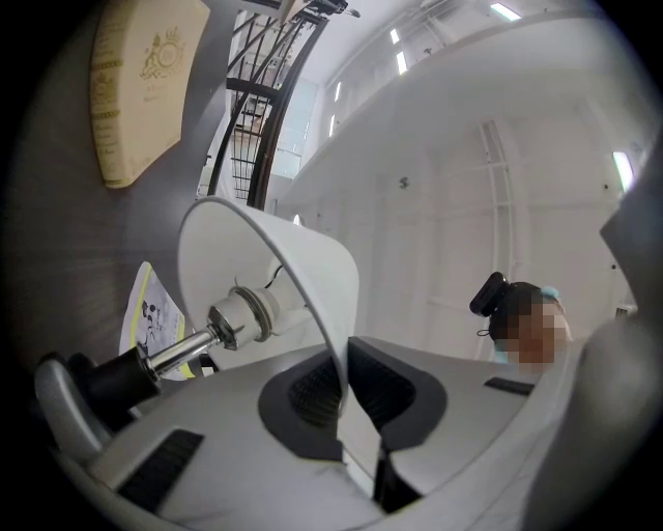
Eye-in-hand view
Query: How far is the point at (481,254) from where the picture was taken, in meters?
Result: 1.53
